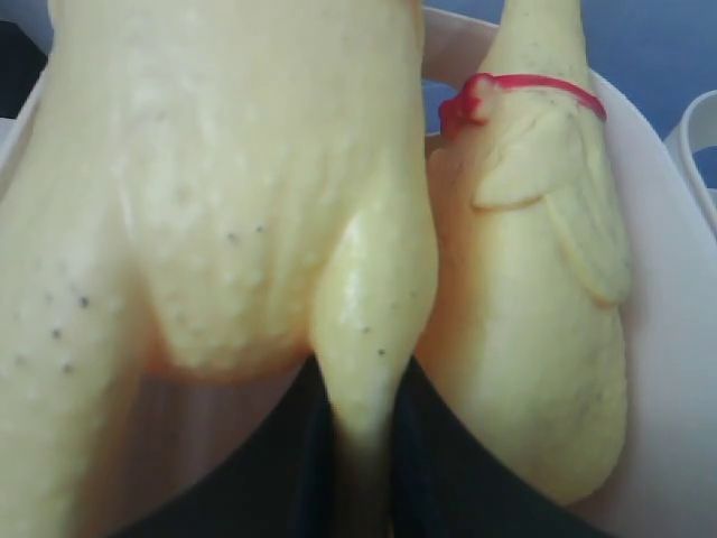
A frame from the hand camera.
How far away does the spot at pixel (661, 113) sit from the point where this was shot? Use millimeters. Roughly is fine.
483mm, roughly.
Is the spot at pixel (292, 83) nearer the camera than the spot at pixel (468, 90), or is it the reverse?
The spot at pixel (292, 83) is closer.
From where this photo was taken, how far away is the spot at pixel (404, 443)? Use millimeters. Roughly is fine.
Estimated at 87mm.
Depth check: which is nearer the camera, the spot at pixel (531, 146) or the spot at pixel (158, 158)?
The spot at pixel (158, 158), it seems.
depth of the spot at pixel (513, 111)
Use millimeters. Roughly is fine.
The spot at pixel (513, 111) sits about 147mm away.
